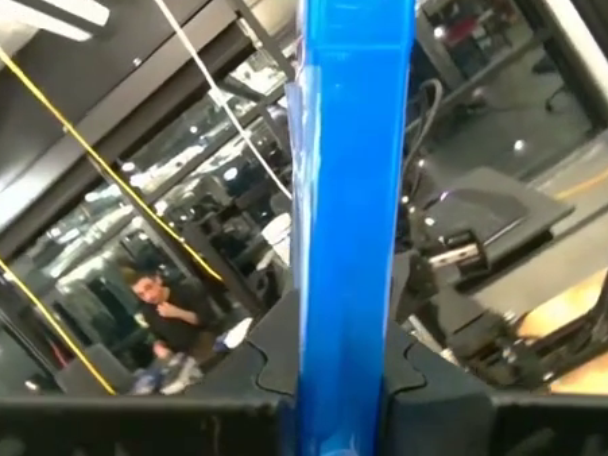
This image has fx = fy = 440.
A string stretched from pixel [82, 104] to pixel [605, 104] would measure three hundred ninety-one centimetres.
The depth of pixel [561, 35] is three hundred twenty-two centimetres.
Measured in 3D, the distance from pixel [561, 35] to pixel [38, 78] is three hundred eighty-eight centimetres.
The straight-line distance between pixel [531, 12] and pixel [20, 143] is four hundred two centimetres.
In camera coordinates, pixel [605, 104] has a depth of three hundred thirty centimetres.
